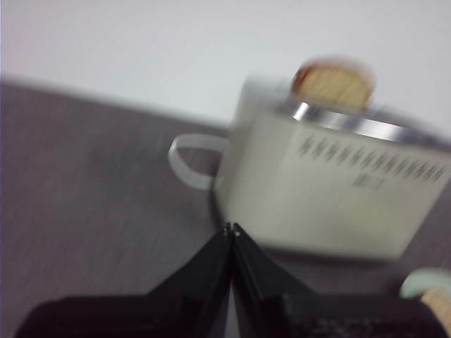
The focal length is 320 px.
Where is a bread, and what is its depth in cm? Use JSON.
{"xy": [337, 84], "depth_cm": 38.3}
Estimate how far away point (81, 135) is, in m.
0.508
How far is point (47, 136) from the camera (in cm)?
47.5
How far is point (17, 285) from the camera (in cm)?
25.3
